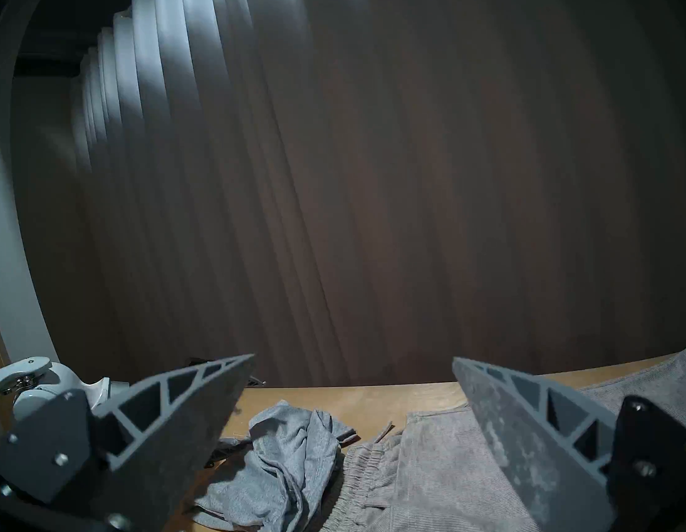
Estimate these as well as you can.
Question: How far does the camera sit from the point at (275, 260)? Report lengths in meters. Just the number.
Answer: 1.229

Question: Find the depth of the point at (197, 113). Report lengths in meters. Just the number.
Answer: 1.269

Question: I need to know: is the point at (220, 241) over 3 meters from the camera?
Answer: no

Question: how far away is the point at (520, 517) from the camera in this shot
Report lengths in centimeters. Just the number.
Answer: 20.3

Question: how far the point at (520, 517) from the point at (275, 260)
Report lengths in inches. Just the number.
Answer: 44.7

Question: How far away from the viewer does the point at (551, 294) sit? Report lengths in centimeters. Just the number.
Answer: 80.9

